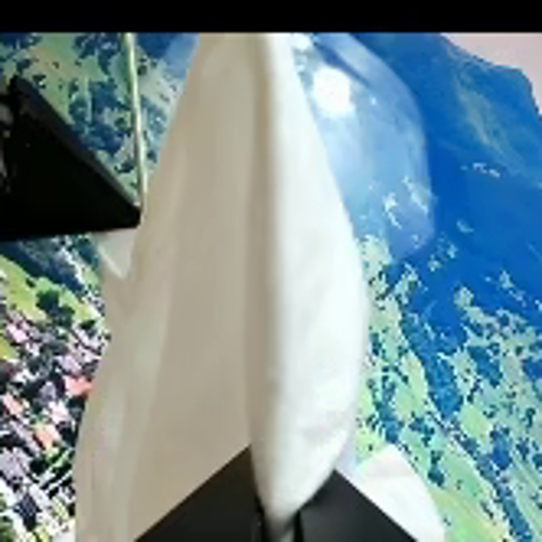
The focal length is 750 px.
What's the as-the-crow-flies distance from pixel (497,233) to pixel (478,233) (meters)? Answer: 0.016 m.
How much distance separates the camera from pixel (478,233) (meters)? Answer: 0.656 m.
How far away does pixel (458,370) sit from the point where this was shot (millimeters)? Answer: 607 mm.
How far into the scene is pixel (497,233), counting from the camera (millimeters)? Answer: 654 mm.
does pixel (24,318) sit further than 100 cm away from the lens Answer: No.
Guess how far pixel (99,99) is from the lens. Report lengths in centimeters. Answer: 61.6 cm.
